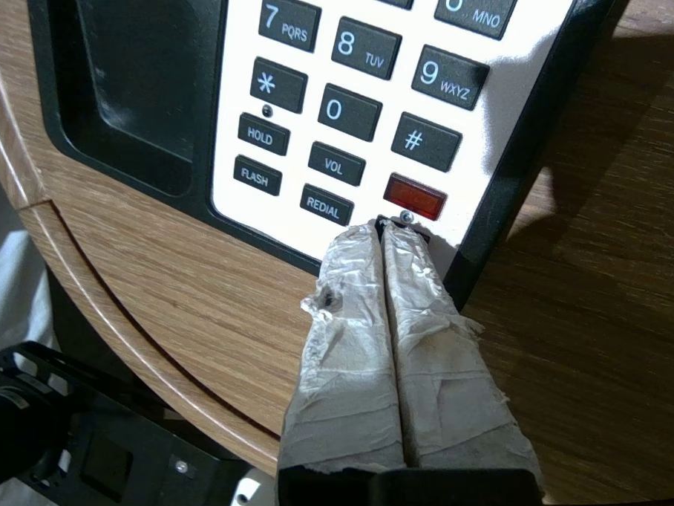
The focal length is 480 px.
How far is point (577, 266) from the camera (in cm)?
13.6
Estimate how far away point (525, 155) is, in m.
0.103
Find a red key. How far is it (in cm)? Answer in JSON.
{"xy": [413, 196], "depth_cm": 11.5}
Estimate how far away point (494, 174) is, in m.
0.106
